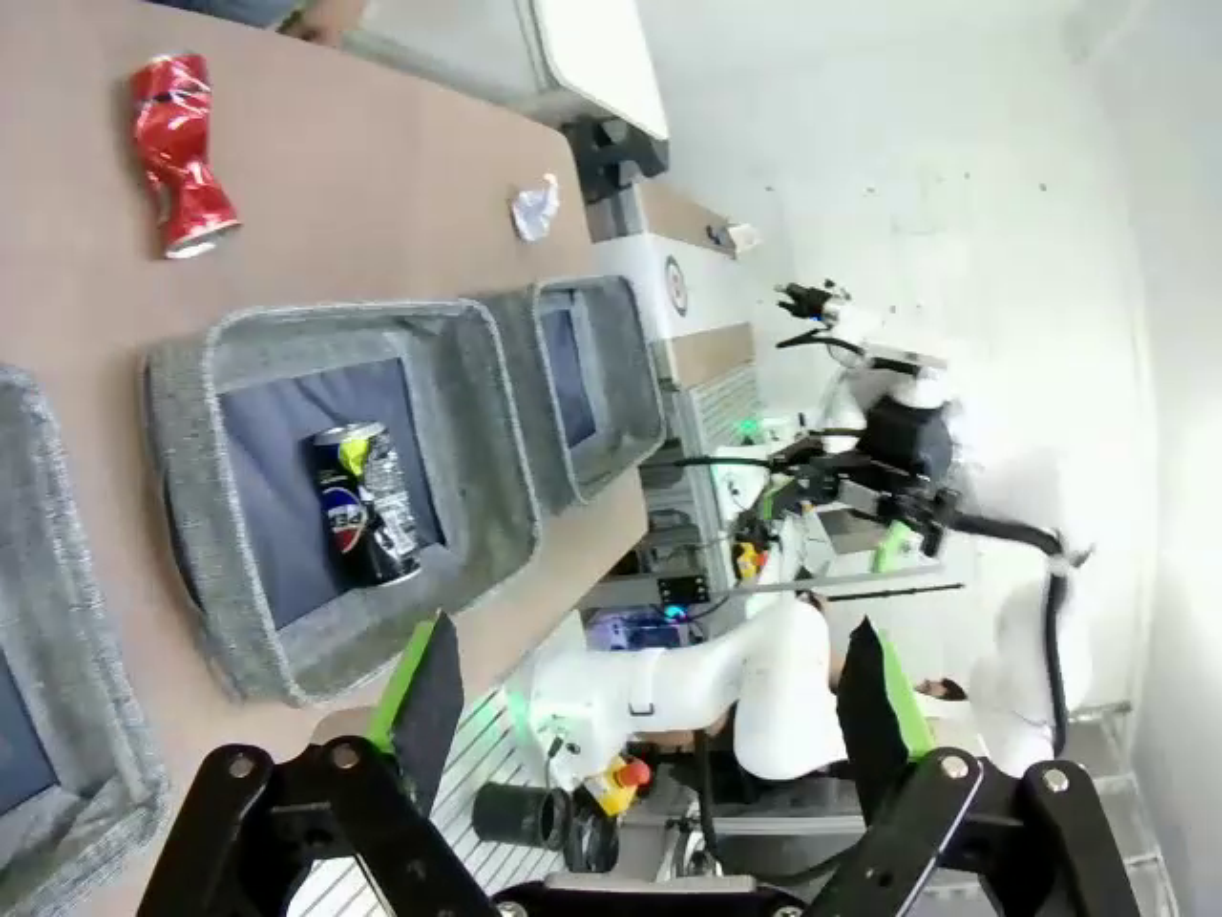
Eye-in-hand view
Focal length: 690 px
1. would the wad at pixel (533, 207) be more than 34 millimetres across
yep
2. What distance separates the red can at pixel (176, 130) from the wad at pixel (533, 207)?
479 millimetres
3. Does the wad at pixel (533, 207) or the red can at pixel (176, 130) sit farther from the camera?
the wad
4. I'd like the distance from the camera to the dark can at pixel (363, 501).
449 millimetres
